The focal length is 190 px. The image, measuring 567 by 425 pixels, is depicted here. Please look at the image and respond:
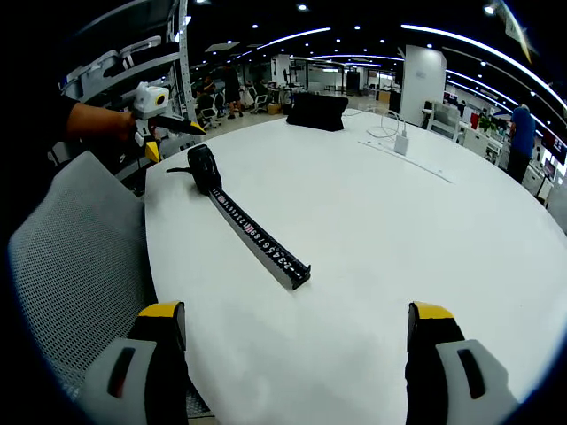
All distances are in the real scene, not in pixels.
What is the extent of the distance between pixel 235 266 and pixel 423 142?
0.782 m

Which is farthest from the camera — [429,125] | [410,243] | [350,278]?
[429,125]

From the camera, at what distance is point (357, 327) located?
0.492 ft

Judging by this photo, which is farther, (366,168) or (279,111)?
(279,111)

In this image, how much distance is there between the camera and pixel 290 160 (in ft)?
1.379

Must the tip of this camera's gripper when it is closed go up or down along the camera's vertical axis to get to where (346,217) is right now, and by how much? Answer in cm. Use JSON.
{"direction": "up", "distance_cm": 6.2}

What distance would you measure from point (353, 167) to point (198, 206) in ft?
1.066

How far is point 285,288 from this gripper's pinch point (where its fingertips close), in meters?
0.065

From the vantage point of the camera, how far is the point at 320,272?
0.661ft

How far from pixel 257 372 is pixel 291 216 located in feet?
0.680

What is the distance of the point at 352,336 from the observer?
14.4cm

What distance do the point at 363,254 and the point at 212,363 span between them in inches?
8.12

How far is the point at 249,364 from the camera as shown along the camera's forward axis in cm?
12.8

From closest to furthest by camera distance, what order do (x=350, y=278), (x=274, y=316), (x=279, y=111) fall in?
(x=274, y=316) < (x=350, y=278) < (x=279, y=111)

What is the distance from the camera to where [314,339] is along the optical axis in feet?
0.476

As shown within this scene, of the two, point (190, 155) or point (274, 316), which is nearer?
point (274, 316)

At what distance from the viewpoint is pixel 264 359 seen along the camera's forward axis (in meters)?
0.132

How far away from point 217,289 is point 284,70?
667.5cm

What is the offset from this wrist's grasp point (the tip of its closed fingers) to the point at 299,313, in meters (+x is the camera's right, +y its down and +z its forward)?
(0.005, 0.032, 0.041)

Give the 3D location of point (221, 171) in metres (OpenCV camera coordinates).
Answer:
(-0.160, -0.108, 0.407)

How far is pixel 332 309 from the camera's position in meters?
0.167

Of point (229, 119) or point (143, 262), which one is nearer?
point (143, 262)

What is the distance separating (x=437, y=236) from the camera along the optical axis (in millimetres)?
223

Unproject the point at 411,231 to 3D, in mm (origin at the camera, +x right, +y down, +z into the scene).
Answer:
(177, 20, 235)

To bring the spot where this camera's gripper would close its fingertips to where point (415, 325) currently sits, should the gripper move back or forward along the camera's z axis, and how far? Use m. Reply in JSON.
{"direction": "back", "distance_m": 0.061}

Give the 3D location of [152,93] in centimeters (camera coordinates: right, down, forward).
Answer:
(-28.6, -25.7, 24.4)

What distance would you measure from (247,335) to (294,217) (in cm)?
17.2
